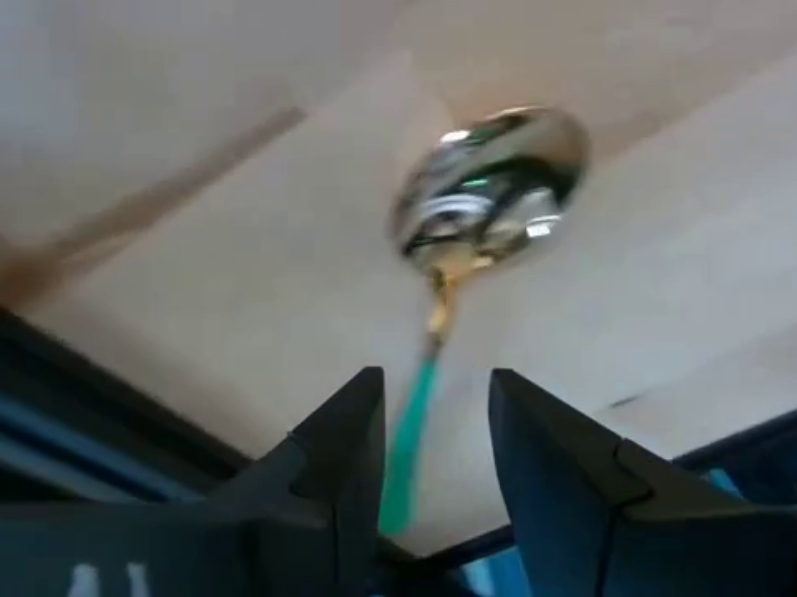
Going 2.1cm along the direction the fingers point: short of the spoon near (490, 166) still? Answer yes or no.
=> Yes.
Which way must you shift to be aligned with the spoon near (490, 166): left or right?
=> Right.
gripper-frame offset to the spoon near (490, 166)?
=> Right 1.4cm / up 4.1cm / forward 4.5cm.
